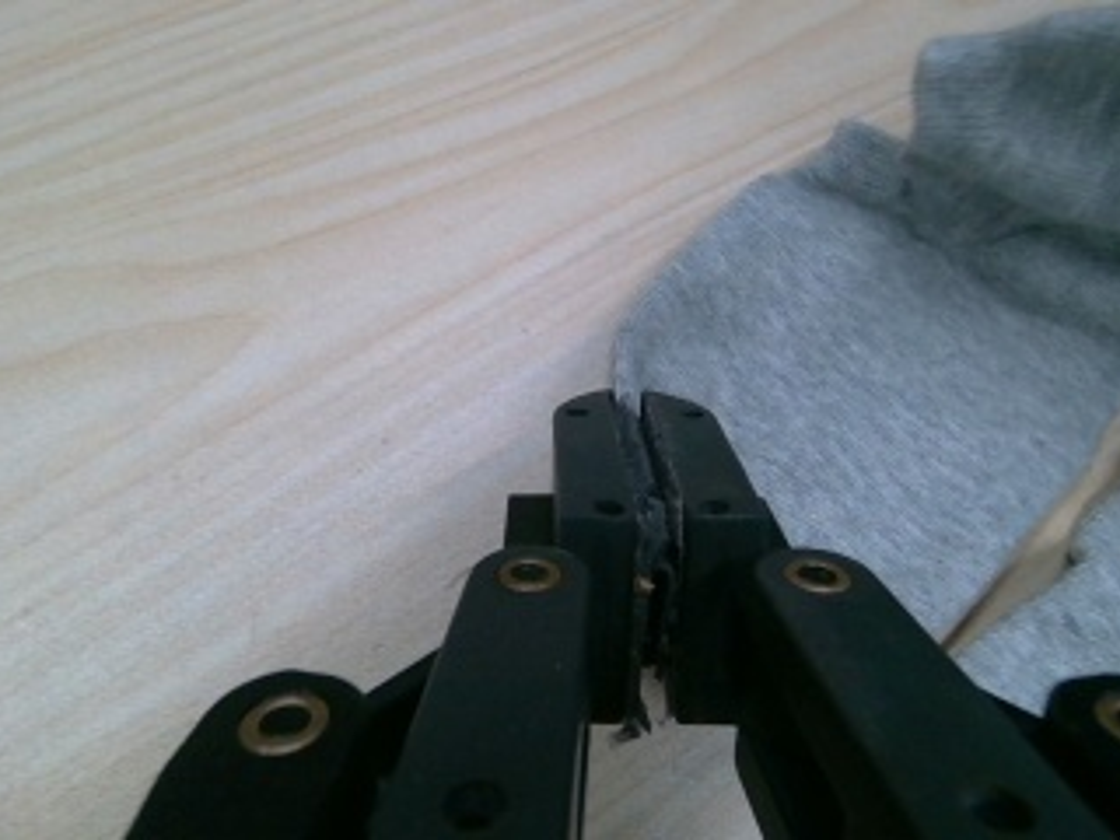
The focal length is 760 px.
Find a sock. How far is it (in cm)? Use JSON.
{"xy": [915, 316], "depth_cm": 13.6}
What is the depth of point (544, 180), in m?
0.157
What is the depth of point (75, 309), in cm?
13.1
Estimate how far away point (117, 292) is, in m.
0.133
